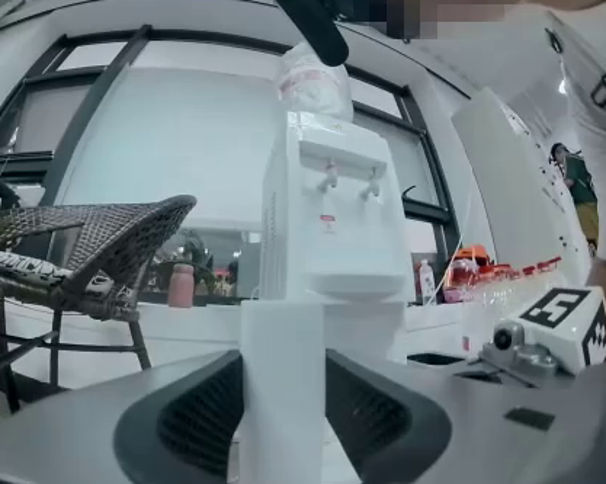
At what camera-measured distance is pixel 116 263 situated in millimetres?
202

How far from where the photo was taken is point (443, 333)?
0.885 m

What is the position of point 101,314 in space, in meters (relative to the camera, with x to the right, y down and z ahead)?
(-0.233, 0.085, 0.186)

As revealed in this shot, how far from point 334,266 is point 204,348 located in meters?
0.446

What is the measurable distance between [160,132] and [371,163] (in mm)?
1185

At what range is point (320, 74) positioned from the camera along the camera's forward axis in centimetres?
62.8

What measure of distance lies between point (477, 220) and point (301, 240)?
1567 millimetres

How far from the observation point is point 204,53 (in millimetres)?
1367

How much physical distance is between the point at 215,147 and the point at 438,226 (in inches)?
66.72

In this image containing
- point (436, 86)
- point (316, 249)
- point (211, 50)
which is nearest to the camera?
point (316, 249)

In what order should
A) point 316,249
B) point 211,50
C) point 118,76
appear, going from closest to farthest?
point 316,249 → point 118,76 → point 211,50

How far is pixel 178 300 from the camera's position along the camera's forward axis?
0.585 meters

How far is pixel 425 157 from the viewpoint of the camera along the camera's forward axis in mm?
1755

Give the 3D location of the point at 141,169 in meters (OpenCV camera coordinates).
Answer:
(-0.840, -0.394, 0.948)

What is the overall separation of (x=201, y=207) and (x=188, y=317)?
62.5 centimetres

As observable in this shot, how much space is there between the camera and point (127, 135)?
3.143ft

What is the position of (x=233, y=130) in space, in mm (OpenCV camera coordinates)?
(-409, -682, 1200)

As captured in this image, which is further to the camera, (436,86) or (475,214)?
(436,86)

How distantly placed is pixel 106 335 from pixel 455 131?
2.413m

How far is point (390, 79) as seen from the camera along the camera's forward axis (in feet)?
6.417

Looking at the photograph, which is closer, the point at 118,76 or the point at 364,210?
the point at 364,210

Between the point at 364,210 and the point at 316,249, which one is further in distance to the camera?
the point at 364,210

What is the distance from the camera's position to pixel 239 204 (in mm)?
1089
